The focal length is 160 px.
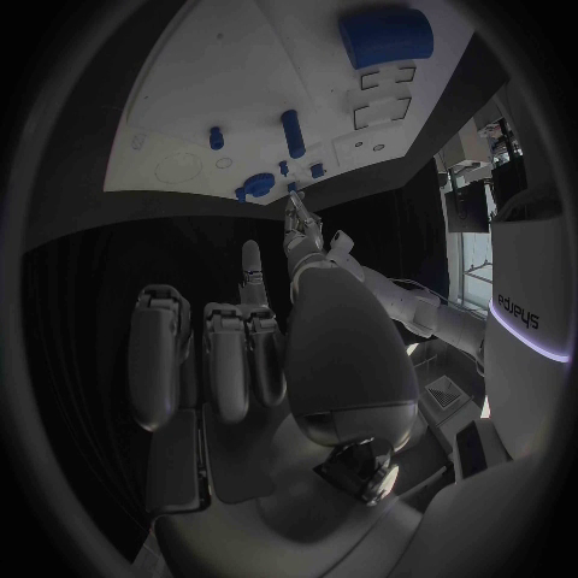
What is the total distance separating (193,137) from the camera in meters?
0.111

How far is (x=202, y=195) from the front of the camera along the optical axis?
26.6cm

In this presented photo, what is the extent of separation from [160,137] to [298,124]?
0.136 meters

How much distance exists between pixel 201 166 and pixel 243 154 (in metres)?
0.060

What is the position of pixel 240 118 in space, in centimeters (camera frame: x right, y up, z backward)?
(-4.1, 12.4, -11.3)

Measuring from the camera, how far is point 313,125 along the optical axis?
16.4 cm

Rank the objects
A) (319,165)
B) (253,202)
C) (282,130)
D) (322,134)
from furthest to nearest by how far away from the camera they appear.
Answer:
(253,202) > (319,165) > (322,134) > (282,130)

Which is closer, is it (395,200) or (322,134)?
(322,134)

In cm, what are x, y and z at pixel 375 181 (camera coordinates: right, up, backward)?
(29.9, 28.5, -44.5)

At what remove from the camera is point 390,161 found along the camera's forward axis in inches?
11.86

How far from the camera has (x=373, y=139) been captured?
193 millimetres

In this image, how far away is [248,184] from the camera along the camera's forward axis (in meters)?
0.267

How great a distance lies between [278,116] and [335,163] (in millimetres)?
198

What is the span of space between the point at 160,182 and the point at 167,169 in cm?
2.9

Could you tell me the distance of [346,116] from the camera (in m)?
0.151

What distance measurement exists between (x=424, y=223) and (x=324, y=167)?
138.2cm

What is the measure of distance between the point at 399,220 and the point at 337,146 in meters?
1.166

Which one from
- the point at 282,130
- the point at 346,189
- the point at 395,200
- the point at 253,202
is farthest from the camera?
the point at 395,200

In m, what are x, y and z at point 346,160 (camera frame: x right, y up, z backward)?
(0.120, 0.200, -0.267)

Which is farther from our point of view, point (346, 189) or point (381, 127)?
point (346, 189)

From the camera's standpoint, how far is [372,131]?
175 mm

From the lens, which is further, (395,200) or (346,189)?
(395,200)

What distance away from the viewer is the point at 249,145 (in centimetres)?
16.6
